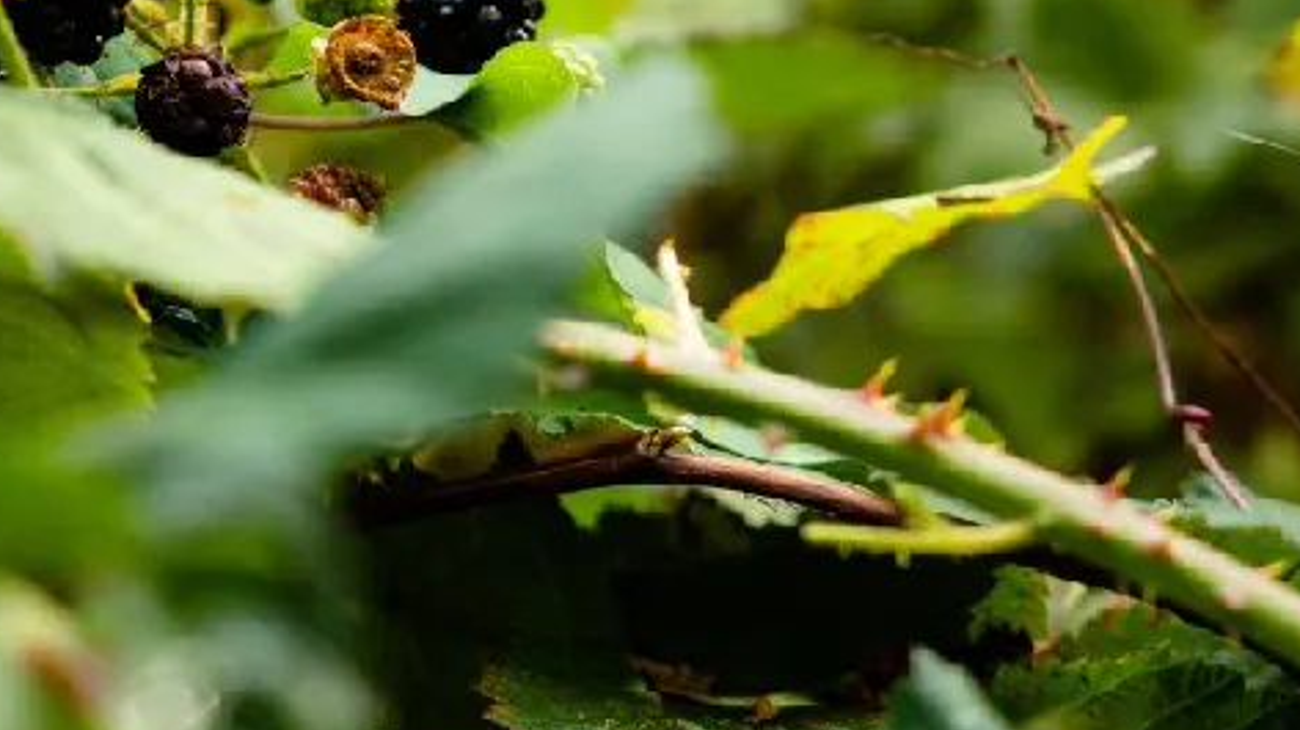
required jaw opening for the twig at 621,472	0.5 cm
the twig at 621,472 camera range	38.4 cm
